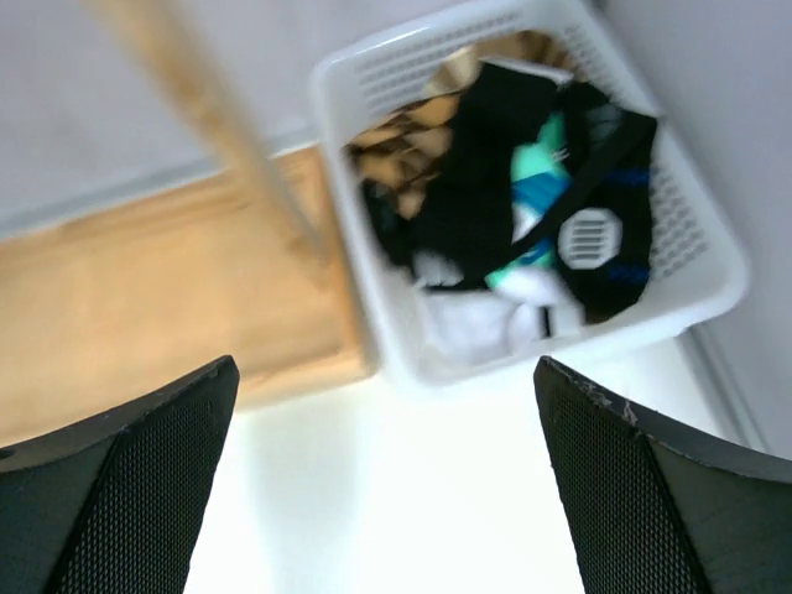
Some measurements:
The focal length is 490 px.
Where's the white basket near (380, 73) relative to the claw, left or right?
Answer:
left
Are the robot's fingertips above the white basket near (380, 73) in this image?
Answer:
no
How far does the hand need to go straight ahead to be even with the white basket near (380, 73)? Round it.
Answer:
roughly 42 cm
